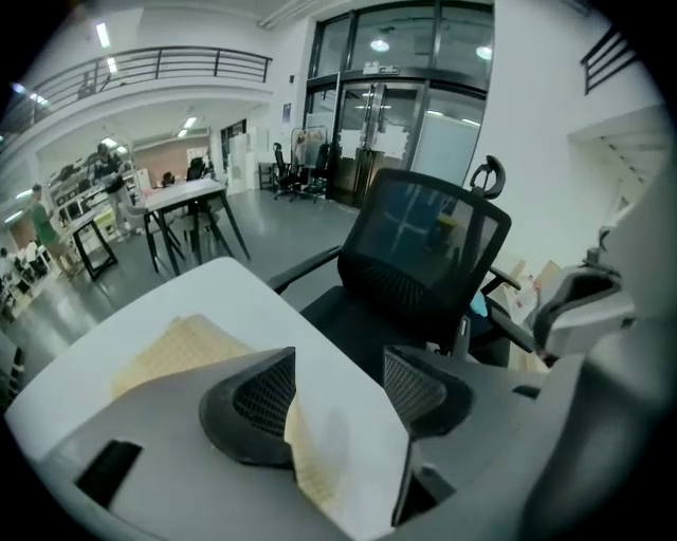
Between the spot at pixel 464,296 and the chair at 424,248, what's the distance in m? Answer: 0.21 metres
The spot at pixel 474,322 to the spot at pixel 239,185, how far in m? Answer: 5.95 metres
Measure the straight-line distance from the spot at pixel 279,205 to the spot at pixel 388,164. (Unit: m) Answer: 2.21 metres
